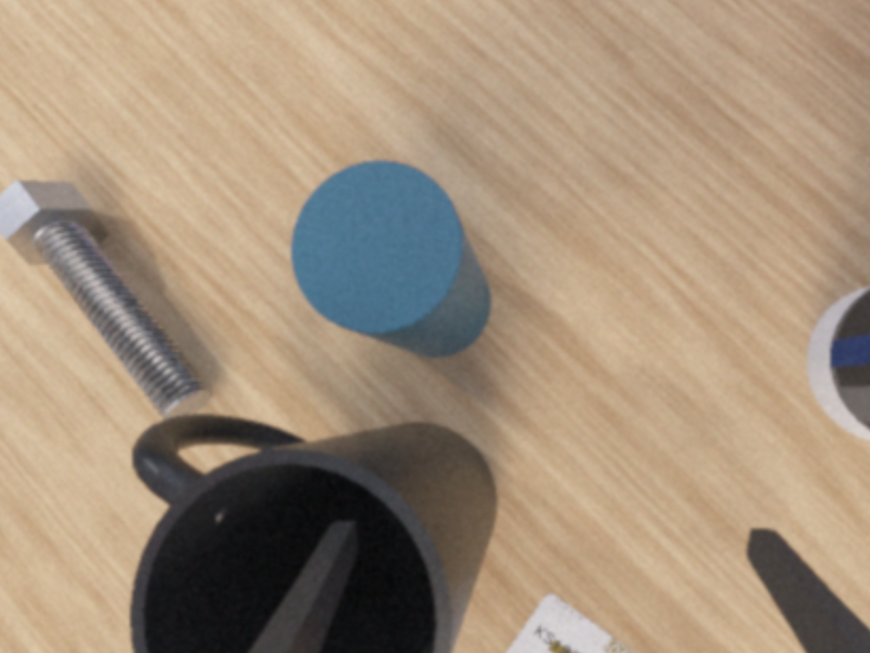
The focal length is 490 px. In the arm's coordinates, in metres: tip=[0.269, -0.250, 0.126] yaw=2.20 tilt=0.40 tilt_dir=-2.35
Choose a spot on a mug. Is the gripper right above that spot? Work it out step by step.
Mug: pixel (266, 543)
Going straight down, the gripper lands at: (544, 469)
Error right in the picture ≈ -0.082 m
Error up in the picture ≈ -0.014 m
Picture right, in the arm's axes = (cos(yaw), sin(yaw)) = (cos(2.20), sin(2.20)) = (-0.589, 0.808)
Picture up, in the arm's axes = (-sin(yaw), cos(yaw)) = (-0.808, -0.589)
Move = error right × picture right + error up × picture up = -0.082 × (-0.589, 0.808) + (-0.014) × (-0.808, -0.589) = (0.060, -0.058) m
New position = tip + move = (0.269, -0.250) + (0.060, -0.058) = (0.329, -0.308) m
Distance to move = √(0.060² + (-0.058)²) = 0.083 m
Lined up (within 0.02 m)? 0.083 ≥ 0.02, so no
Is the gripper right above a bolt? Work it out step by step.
Bolt: pixel (96, 287)
Going straight down, the gripper lands at: (544, 469)
Error right in the picture ≈ -0.176 m
Error up in the picture ≈ 0.072 m
Picture right, in the arm's axes = (cos(yaw), sin(yaw)) = (cos(2.20), sin(2.20)) = (-0.589, 0.808)
Picture up, in the arm's axes = (-sin(yaw), cos(yaw)) = (-0.808, -0.589)
Move = error right × picture right + error up × picture up = -0.176 × (-0.589, 0.808) + 0.072 × (-0.808, -0.589) = (0.045, -0.185) m
New position = tip + move = (0.269, -0.250) + (0.045, -0.185) = (0.314, -0.435) m
Distance to move = √(0.045² + (-0.185)²) = 0.190 m
Lined up (within 0.02 m)? 0.190 ≥ 0.02, so no
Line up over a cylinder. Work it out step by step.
Cylinder: pixel (391, 259)
Going straight down, the gripper lands at: (544, 469)
Error right in the picture ≈ -0.040 m
Error up in the picture ≈ 0.065 m
Picture right, in the arm's axes = (cos(yaw), sin(yaw)) = (cos(2.20), sin(2.20)) = (-0.589, 0.808)
Picture up, in the arm's axes = (-sin(yaw), cos(yaw)) = (-0.808, -0.589)
Move = error right × picture right + error up × picture up = -0.040 × (-0.589, 0.808) + 0.065 × (-0.808, -0.589) = (-0.029, -0.071) m
New position = tip + move = (0.269, -0.250) + (-0.029, -0.071) = (0.240, -0.321) m
Distance to move = √((-0.029)² + (-0.071)²) = 0.077 m
Lined up before the move (within 0.02 m)? 0.077 ≥ 0.02, so no
